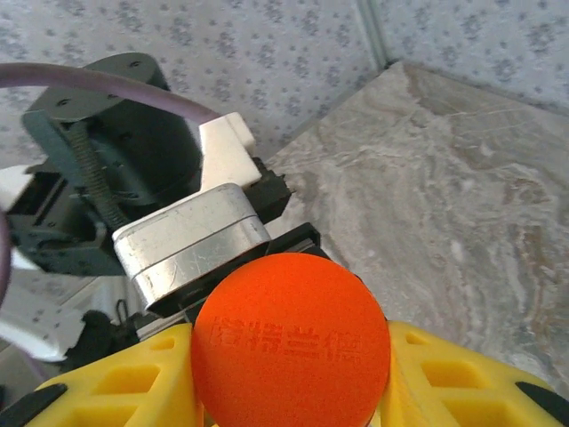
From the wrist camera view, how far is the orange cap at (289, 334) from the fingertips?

1.6 centimetres

